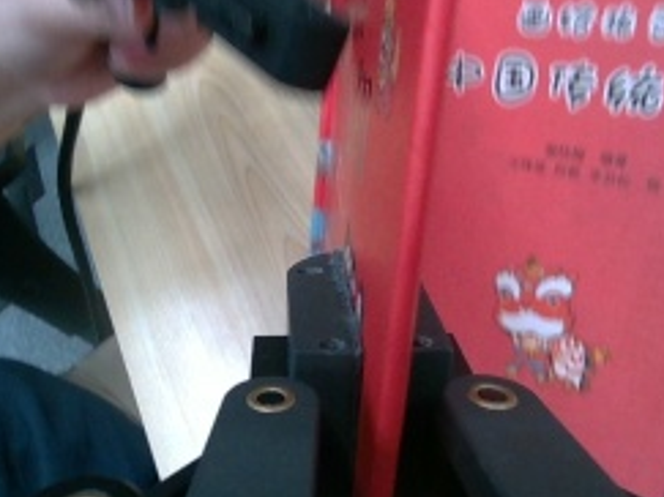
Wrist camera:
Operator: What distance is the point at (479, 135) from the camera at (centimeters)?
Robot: 19.9 cm
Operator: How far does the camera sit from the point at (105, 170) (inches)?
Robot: 16.7 in
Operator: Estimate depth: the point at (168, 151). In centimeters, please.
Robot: 39.9 cm
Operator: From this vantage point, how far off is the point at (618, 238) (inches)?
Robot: 7.8 in
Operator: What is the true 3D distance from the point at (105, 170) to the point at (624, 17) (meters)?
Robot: 0.347 m
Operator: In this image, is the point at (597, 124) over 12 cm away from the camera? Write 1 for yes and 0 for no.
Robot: 1
